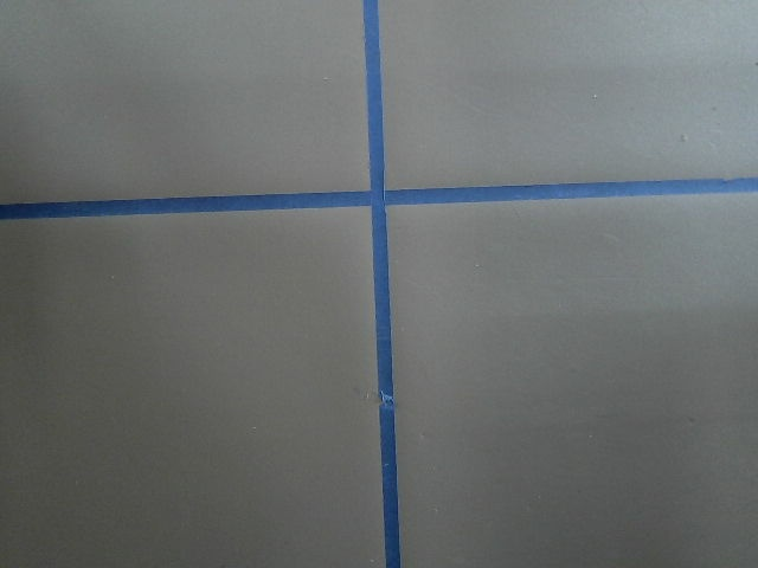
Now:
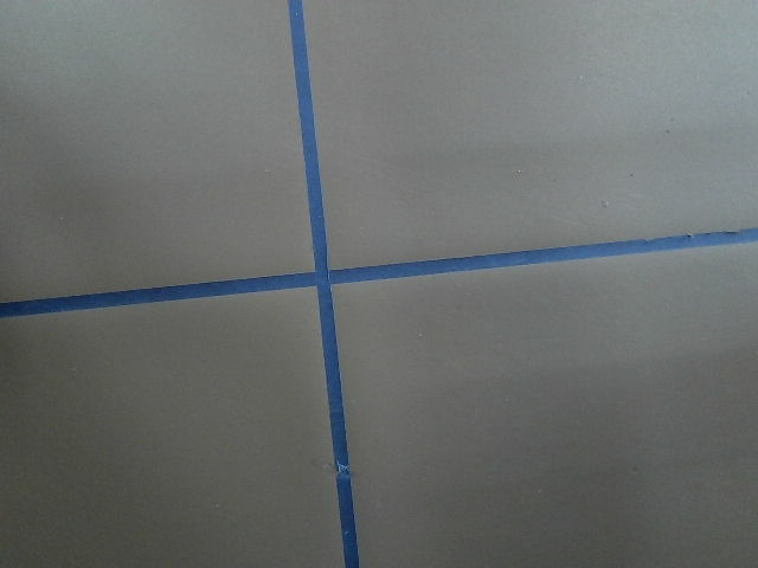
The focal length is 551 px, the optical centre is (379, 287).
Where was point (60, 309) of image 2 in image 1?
[101, 213]
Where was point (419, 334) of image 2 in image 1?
[476, 264]
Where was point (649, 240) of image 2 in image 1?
[727, 180]
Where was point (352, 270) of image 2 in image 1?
[409, 191]
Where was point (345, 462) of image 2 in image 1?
[389, 392]
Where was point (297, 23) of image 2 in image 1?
out of view
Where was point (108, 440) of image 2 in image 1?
[145, 353]
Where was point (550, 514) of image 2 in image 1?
[598, 460]
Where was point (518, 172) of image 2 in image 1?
[593, 97]
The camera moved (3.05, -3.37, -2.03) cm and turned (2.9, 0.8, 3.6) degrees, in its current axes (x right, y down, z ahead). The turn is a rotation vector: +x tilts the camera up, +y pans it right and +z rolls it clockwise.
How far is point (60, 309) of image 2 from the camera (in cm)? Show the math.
In image 1: (101, 213)
Lens distortion: small
Corrected for the turn = (101, 213) rotated by (-2.9, -0.8, -3.6) degrees = (89, 259)
Disparity in y = 259 - 309 = -50 px
Pixels from centre = 259 - 287 = -28 px
Depth = (focal length * move down - pixels from centre * move ahead) / disparity = (551 * (-3.37) - (-28) * (-2.03)) / (-50) = (-1856.87 - 56.84) / (-50) = -1913.71 / (-50) = 38.3 cm
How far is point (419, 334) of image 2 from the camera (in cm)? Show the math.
In image 1: (476, 264)
Lens distortion: small
Corrected for the turn = (476, 264) rotated by (-2.9, -0.8, -3.6) degrees = (467, 286)
Disparity in x = 467 - 419 = 48 px
Pixels from centre = 467 - 379 = 88 px
Depth = (focal length * move right - pixels from centre * move ahead) / disparity = (551 * 3.05 - 88 * (-2.03)) / 48 = (1680.55 - (-178.64)) / 48 = 1859.19 / 48 = 38.7 cm
